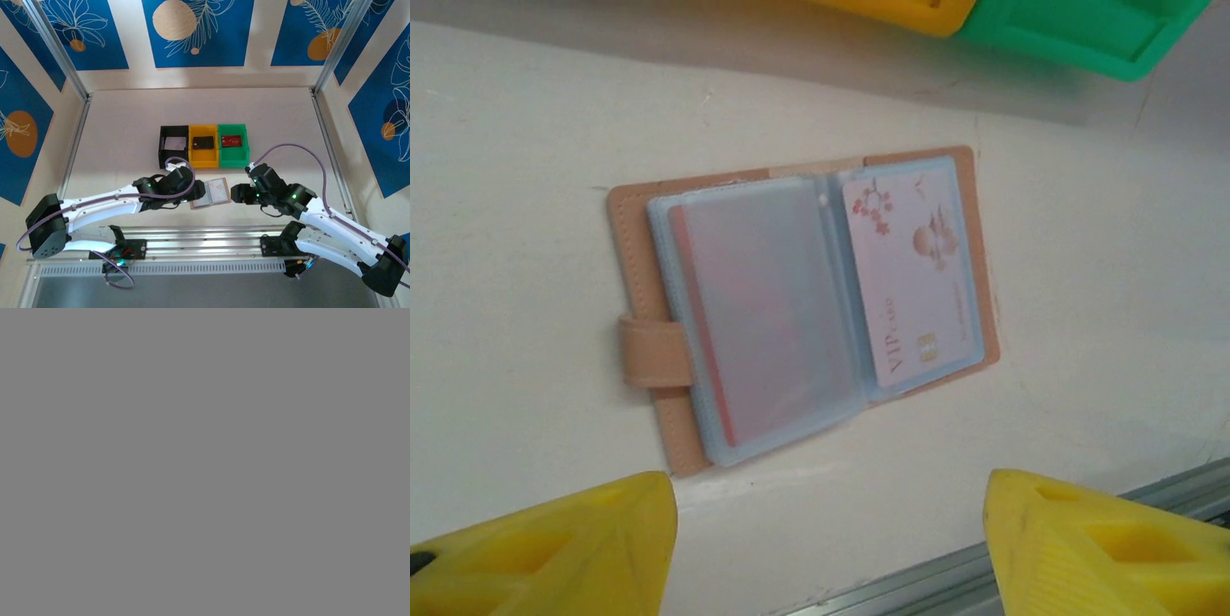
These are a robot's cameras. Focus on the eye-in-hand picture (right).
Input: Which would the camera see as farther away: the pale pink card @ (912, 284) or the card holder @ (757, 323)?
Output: pale pink card
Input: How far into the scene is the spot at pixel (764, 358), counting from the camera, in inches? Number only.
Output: 7.4
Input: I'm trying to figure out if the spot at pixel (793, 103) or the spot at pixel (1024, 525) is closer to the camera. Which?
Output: spot at pixel (1024, 525)
